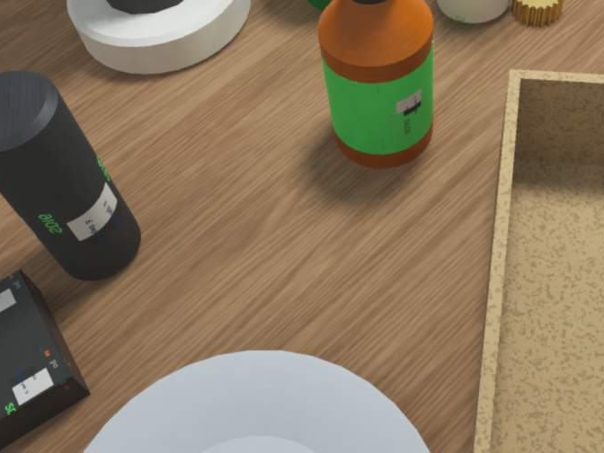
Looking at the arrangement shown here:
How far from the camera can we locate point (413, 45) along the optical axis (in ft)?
1.334

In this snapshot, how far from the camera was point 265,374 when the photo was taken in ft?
1.321

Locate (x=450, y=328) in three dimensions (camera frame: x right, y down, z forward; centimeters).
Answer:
(8.3, 5.7, 41.7)

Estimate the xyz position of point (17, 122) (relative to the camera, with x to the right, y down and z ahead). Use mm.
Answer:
(-135, -49, 362)

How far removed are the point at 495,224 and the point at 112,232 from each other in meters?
0.218

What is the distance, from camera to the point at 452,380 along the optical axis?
401 millimetres

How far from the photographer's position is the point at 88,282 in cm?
46.8

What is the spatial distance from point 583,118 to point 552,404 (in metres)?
0.163

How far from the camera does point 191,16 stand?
0.535m

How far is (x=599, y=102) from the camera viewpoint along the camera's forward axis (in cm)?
41.2

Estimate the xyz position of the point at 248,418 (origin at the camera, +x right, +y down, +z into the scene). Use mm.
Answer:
(-28, 101, 398)

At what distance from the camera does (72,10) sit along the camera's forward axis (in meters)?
0.558

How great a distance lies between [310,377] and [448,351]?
3.04 inches

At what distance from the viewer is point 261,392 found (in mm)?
400

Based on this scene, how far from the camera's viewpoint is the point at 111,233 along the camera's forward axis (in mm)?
439

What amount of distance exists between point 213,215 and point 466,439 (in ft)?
0.682
